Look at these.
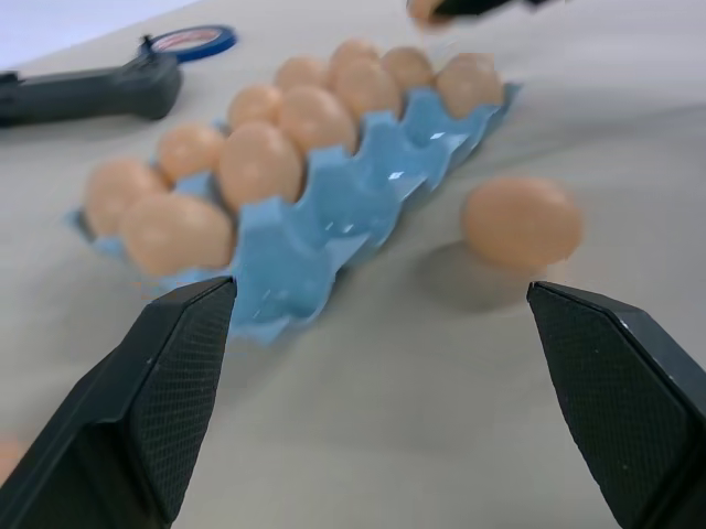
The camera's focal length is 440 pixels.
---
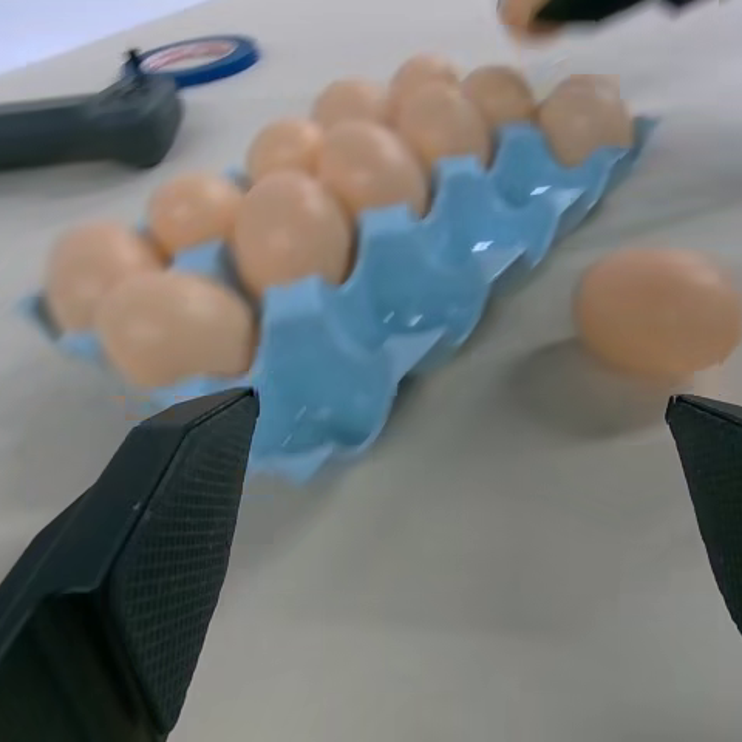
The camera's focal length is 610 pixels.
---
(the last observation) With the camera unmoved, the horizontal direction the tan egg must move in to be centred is right.
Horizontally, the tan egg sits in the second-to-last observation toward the left.
